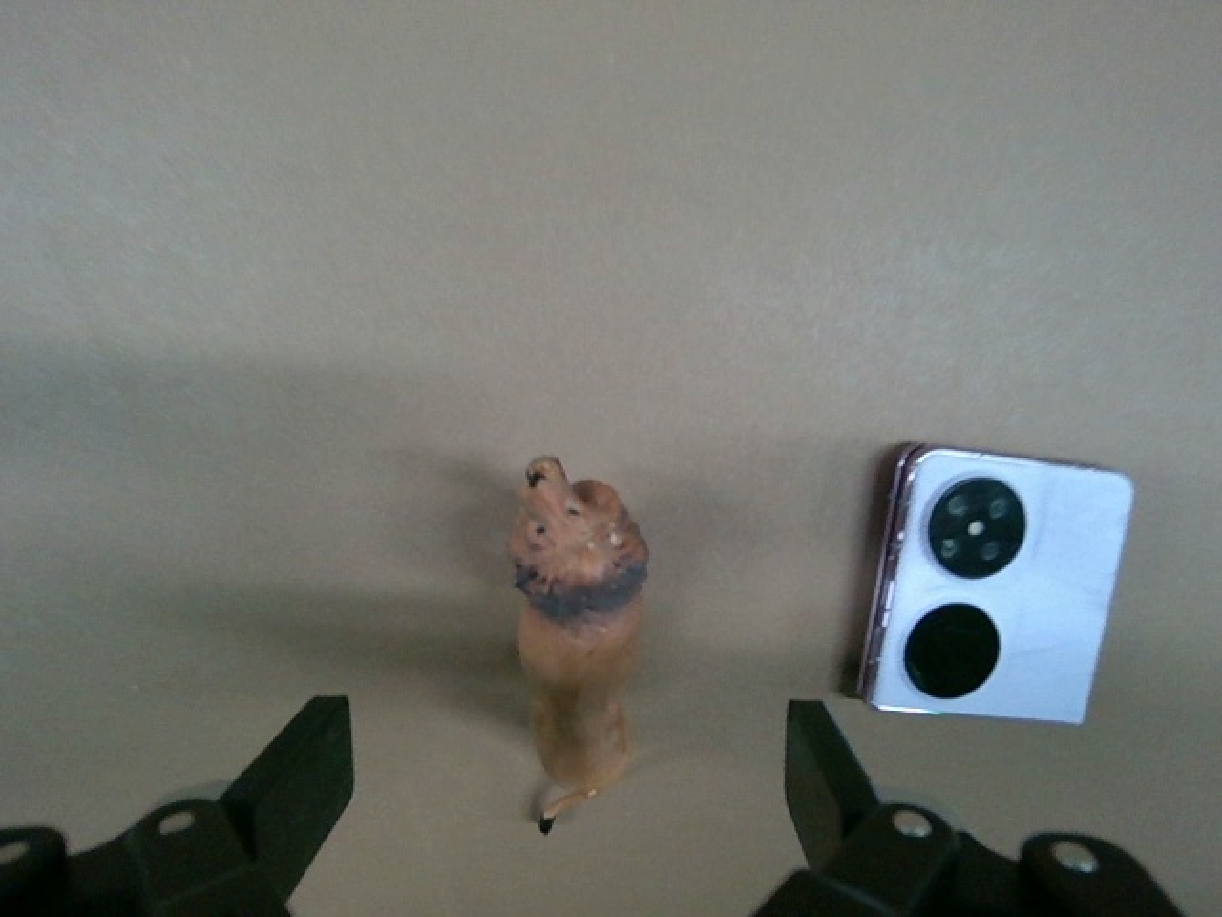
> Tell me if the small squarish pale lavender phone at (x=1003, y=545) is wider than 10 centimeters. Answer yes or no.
No.
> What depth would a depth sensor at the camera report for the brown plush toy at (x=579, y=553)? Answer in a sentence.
That's 15.7 centimeters.
